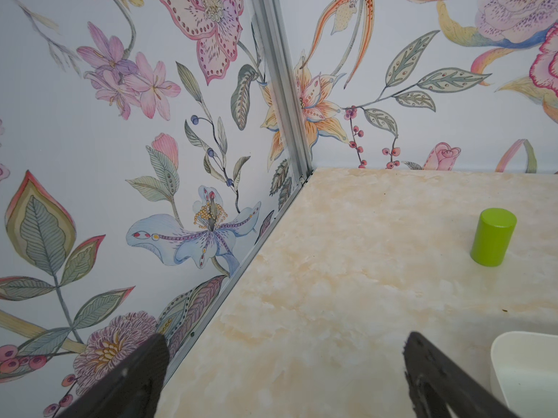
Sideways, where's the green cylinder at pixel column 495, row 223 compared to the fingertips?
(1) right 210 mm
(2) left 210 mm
1
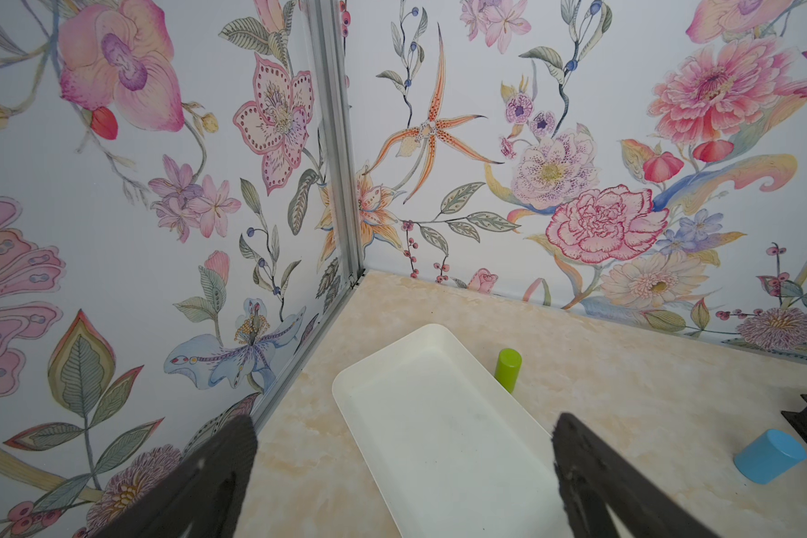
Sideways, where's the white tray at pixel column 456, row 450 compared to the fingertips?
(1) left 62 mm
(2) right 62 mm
2
